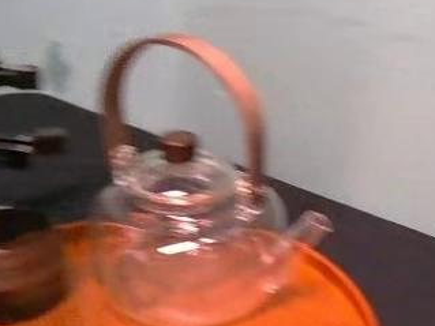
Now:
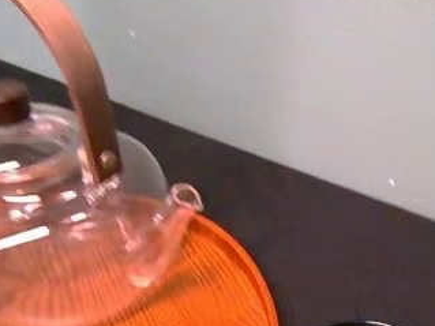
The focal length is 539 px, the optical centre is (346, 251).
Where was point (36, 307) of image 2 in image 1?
[188, 303]
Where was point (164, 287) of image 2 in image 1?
[277, 296]
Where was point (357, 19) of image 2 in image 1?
[426, 92]
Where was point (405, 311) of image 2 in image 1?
out of view
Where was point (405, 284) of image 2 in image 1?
out of view
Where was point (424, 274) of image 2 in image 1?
out of view
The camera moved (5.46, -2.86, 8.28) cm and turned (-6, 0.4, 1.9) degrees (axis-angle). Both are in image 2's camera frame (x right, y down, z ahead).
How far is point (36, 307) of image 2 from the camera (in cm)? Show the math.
Same point in image 1: (188, 303)
Lens distortion: small
With the camera's turn undone = (188, 303) rotated by (6, -0.4, -1.9) degrees = (186, 252)
Shift in x = 186 - 36 = 150 px
Pixels from centre = 186 - 346 = -160 px
Depth = (focal length * move right - pixels from centre * move ahead) / shift = (539 * 5.46 - (-160) * 8.28) / 150 = (2942.94 - (-1324.8)) / 150 = 4267.74 / 150 = 28.5 cm
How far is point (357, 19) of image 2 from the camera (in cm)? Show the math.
Same point in image 1: (426, 92)
Lens distortion: small
With the camera's turn undone = (426, 92) rotated by (6, -0.4, -1.9) degrees = (419, 26)
Shift in x = 419 - 357 = 62 px
Pixels from centre = 419 - 346 = 73 px
Depth = (focal length * move right - pixels from centre * move ahead) / shift = (539 * 5.46 - 73 * 8.28) / 62 = (2942.94 - 604.44) / 62 = 2338.5 / 62 = 37.7 cm
